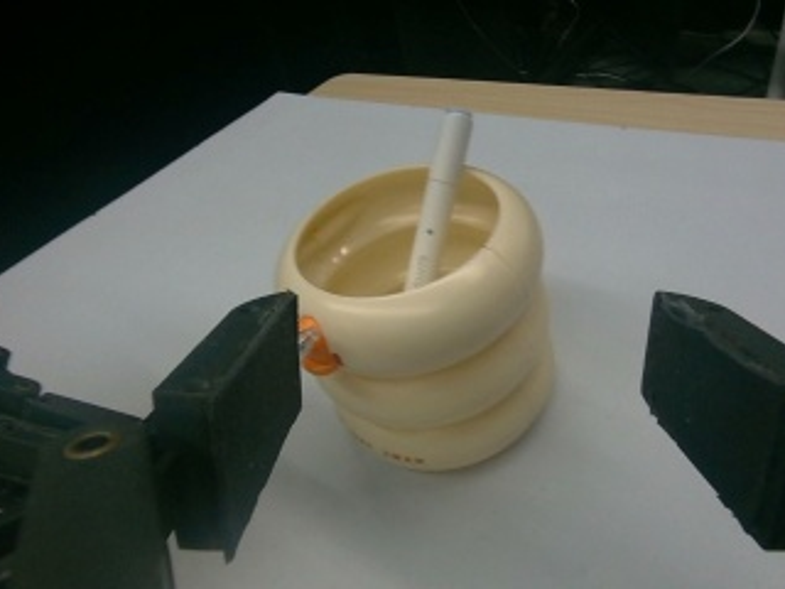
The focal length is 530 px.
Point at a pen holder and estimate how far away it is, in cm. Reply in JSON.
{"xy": [437, 384], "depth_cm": 18.2}
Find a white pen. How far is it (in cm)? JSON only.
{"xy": [452, 150], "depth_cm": 20.0}
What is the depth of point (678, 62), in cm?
150.5
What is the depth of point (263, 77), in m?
1.43
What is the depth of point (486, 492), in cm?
21.3
